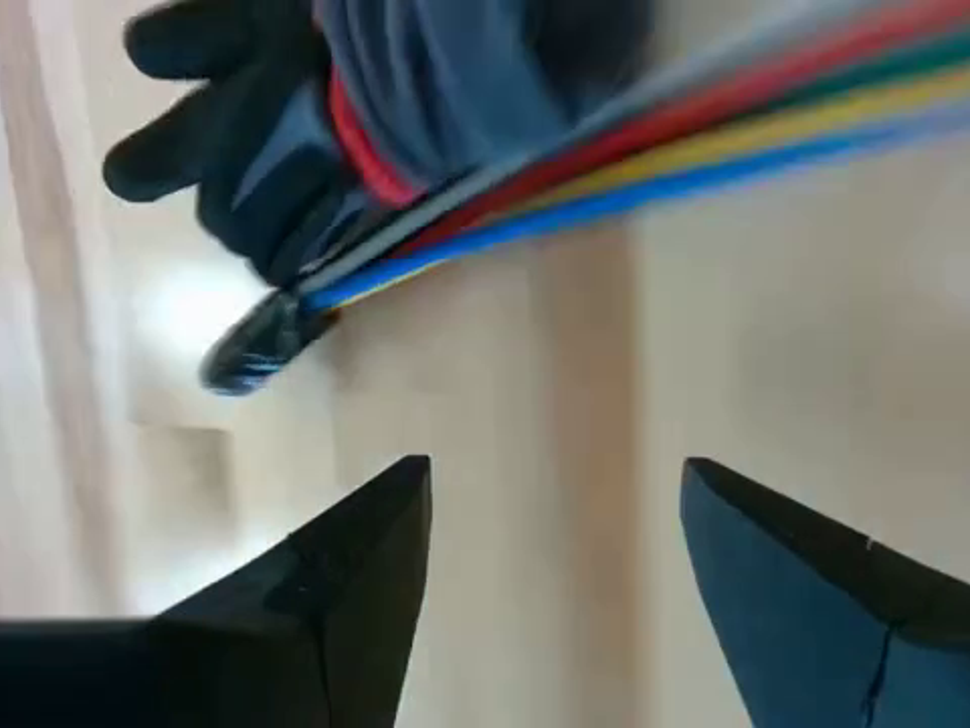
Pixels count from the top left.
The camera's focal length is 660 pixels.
Should you shift left or right to be lined up with the red cuff located at 360,148? Answer: The answer is left.
Please estimate how far the red cuff located at 360,148 lies ahead of the gripper tips along its pointing axis. Answer: Around 4.2 cm forward.
To have my jaws aim straight at the red cuff located at 360,148, which way in my camera view: up or down? Answer: It's up.
